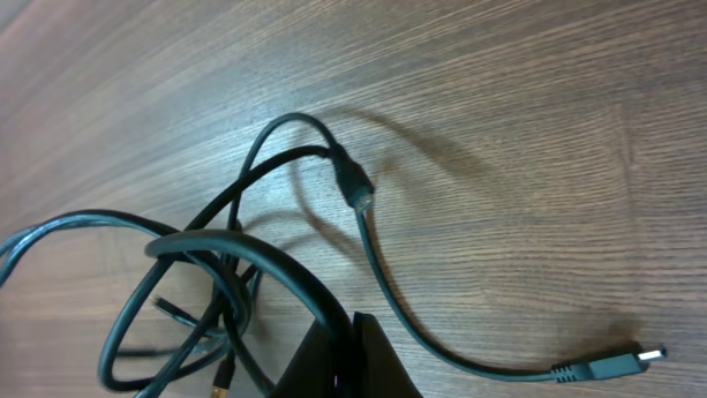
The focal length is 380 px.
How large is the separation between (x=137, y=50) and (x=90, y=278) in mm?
272

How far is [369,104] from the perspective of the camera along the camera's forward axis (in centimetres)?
24.1

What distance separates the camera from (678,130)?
0.560ft

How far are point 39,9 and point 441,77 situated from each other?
1.590ft

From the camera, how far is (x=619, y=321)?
190 millimetres

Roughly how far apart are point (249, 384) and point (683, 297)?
1.009 feet

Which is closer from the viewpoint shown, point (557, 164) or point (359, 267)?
point (557, 164)

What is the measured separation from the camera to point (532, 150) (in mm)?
200

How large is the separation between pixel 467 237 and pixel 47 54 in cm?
50.6

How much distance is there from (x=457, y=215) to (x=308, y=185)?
107 mm

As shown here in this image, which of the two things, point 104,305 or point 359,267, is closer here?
point 359,267

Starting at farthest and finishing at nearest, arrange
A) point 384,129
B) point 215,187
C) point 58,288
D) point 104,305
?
point 58,288, point 104,305, point 215,187, point 384,129

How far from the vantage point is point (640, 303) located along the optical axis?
18.5 centimetres

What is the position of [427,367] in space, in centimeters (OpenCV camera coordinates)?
(4.8, 10.9, 24.3)

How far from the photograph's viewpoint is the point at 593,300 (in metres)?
0.194

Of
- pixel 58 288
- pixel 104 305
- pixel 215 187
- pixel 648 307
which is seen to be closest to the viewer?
pixel 648 307

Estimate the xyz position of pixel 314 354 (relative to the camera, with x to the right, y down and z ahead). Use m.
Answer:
(-0.007, 0.029, 0.070)

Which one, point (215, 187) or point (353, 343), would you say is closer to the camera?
point (353, 343)

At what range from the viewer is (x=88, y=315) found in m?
0.446

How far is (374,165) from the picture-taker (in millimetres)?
245

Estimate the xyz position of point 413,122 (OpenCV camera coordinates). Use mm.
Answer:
(37, -47, 229)

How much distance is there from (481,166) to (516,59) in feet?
0.195

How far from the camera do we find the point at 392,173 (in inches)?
9.41
